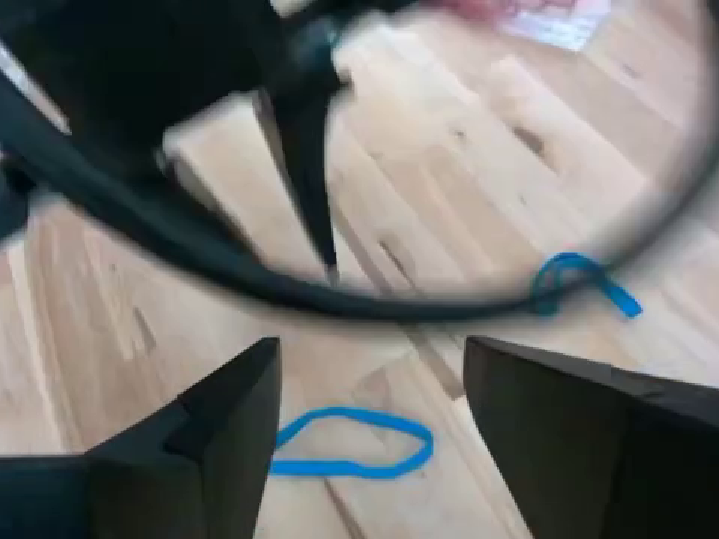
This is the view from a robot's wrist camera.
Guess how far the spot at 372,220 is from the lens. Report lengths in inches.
11.1
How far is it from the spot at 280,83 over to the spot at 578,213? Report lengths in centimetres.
19.7
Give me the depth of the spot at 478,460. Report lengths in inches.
8.5
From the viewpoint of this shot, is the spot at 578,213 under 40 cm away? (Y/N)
Y.
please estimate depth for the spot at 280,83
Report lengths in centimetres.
15.9
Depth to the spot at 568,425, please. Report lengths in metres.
0.072
